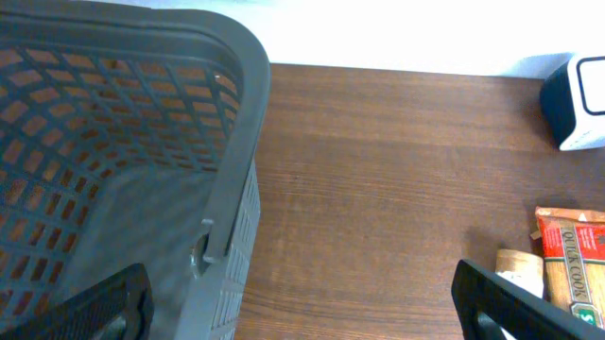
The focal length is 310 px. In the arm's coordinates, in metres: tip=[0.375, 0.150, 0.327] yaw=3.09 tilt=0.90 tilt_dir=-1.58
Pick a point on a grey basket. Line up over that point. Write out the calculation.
Grey basket: at (135, 83)
Spot straight below the gripper: (314, 307)
Offset right in the picture ≈ -0.173 m
Offset up in the picture ≈ 0.196 m
Picture right, in the arm's axes = (cos(yaw), sin(yaw)) = (cos(3.09), sin(3.09)) = (-0.999, 0.052)
Picture up, in the arm's axes = (-sin(yaw), cos(yaw)) = (-0.052, -0.999)
Move = offset right × picture right + offset up × picture up = -0.173 × (-0.999, 0.052) + 0.196 × (-0.052, -0.999) = (0.163, -0.205) m
Target = tip + move = (0.375, 0.150) + (0.163, -0.205) = (0.538, -0.055) m
Length of the move = √(0.163² + (-0.205)²) = 0.262 m
Lined up already (within 0.02 m)? 0.262 ≥ 0.02, so no
